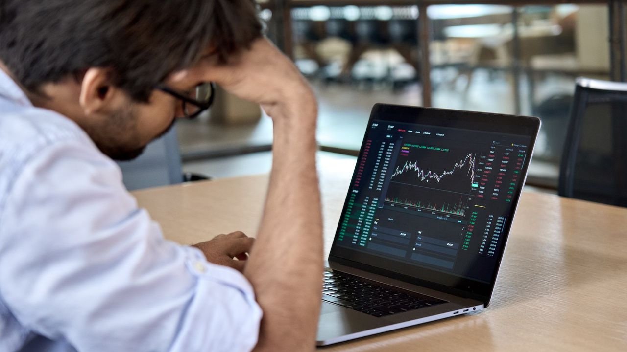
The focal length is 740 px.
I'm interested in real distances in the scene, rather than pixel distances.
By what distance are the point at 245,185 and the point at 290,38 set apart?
2.77 metres

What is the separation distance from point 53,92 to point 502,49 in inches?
136

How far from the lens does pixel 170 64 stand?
2.50 ft

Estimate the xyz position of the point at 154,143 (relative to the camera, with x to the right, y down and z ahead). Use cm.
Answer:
(-54, -11, 252)

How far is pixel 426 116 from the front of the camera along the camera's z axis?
125cm

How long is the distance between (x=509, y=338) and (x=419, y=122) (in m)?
0.43

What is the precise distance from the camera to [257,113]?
5.86 m

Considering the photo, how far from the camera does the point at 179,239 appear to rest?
1.53 meters

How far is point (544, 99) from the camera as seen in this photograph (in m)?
3.84

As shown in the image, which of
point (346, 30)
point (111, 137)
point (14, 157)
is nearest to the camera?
point (14, 157)

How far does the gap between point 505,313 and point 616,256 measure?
348 millimetres

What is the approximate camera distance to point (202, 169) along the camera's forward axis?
5.16m

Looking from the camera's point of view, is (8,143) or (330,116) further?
(330,116)

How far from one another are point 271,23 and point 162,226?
3.24 metres

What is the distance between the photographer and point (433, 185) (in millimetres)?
1187

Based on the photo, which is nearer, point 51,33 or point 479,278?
point 51,33

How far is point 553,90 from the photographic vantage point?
3.80 metres

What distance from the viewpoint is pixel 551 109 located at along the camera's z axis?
3.81 metres

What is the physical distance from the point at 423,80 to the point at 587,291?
3.10 meters

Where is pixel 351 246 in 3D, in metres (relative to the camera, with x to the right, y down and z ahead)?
(0.06, 0.12, 1.27)

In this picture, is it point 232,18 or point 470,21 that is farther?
point 470,21

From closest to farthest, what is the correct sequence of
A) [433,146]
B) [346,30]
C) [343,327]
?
[343,327], [433,146], [346,30]

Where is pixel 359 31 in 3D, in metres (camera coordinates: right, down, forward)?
(0.38, -1.20, 6.09)
